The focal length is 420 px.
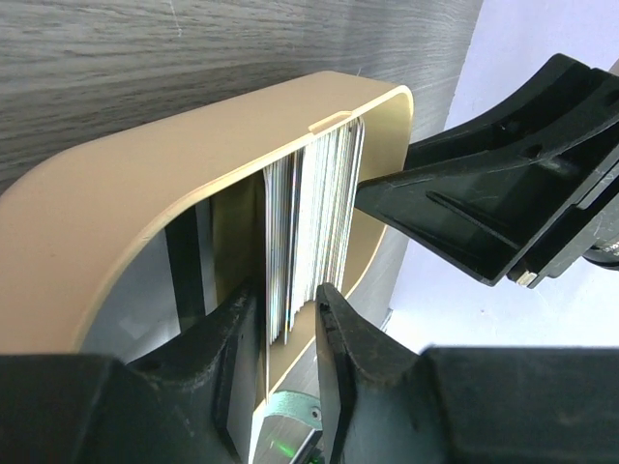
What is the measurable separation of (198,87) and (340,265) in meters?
0.10

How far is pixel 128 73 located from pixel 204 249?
59 millimetres

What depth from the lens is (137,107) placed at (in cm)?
11.0

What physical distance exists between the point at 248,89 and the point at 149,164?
0.252ft

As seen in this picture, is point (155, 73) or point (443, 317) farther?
point (443, 317)

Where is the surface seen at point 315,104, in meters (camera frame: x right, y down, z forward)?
(0.002, -0.040, 0.131)

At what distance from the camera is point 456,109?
0.54 meters

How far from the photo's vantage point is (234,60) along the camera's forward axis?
139 mm

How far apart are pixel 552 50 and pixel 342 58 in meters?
0.39

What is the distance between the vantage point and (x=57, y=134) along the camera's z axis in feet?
0.31

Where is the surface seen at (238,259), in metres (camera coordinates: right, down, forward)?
(-0.027, 0.010, 0.157)

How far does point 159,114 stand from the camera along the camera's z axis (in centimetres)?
11.8

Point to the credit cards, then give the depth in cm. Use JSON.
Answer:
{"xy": [313, 222], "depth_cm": 16.0}

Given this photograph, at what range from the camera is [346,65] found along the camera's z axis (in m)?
0.22

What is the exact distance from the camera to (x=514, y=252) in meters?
0.20

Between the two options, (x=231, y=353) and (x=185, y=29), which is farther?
(x=185, y=29)

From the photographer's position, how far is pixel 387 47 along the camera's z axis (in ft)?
0.85

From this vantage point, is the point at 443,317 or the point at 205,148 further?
the point at 443,317

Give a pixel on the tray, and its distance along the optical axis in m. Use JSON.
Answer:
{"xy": [124, 184], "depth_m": 0.078}
